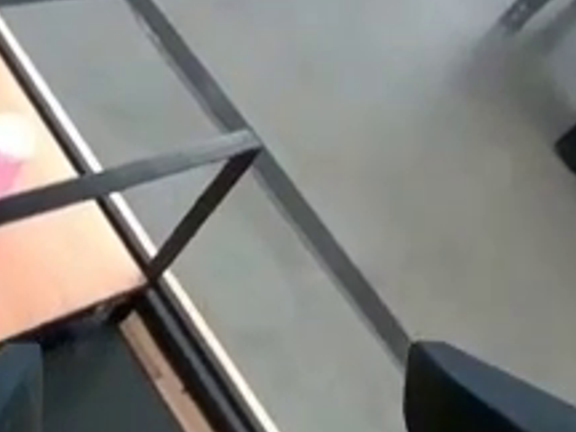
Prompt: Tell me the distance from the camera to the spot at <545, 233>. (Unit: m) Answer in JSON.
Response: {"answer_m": 2.39}

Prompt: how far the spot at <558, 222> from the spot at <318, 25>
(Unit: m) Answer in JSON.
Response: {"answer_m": 0.84}

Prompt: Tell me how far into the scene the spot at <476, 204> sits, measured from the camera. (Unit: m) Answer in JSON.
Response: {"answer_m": 2.32}

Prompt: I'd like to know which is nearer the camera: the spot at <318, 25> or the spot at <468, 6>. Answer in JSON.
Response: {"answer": "spot at <318, 25>"}

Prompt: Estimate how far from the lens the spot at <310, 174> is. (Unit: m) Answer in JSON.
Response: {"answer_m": 2.05}

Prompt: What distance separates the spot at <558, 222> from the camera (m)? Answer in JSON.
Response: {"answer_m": 2.46}

